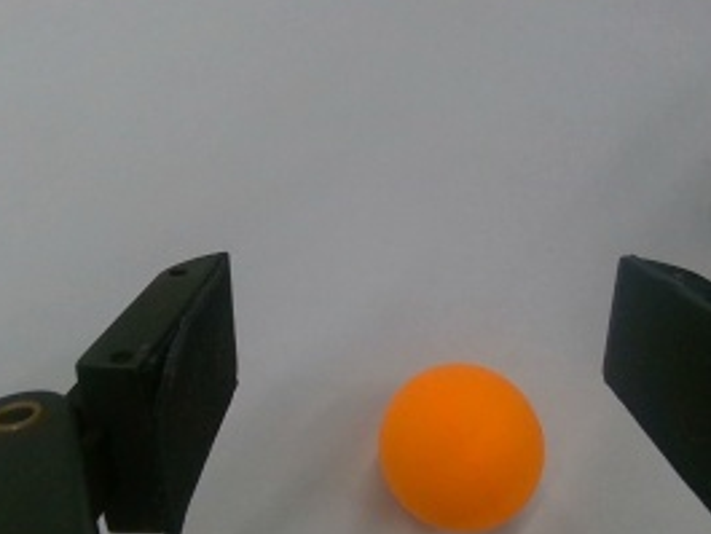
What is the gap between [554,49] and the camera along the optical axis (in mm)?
295

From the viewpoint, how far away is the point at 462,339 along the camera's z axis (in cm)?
18.6

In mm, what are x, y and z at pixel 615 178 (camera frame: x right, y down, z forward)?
(108, -37, 242)

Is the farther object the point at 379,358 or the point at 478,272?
the point at 478,272

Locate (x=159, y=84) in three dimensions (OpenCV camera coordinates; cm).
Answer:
(-8.1, -7.6, 24.5)

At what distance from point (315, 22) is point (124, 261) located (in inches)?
6.33

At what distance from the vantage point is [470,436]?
5.02 inches

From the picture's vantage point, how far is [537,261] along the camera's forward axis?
0.688 feet

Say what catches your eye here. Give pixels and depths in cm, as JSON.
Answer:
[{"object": "orange ball", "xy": [460, 446], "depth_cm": 12.7}]

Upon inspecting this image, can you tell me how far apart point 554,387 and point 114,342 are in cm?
14.3

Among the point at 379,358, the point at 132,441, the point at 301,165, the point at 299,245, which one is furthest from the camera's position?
the point at 301,165

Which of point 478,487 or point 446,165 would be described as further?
point 446,165

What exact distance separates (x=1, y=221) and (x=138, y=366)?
159 millimetres

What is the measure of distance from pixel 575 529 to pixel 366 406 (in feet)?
0.21

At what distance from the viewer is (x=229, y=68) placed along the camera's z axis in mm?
257

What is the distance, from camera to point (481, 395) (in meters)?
0.13

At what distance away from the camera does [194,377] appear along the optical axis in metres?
0.08

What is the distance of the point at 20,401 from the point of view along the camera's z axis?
0.07 m
